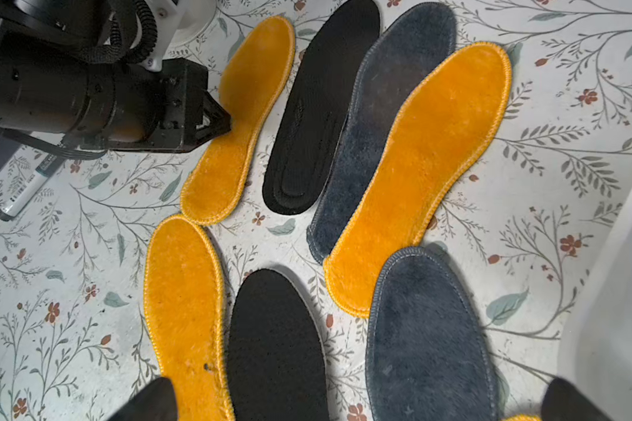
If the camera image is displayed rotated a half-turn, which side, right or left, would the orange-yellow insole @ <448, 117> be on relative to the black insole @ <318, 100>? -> left
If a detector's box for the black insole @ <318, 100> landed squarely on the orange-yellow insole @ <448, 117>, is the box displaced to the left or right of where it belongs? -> right
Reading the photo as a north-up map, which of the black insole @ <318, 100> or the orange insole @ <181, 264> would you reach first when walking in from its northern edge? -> the black insole
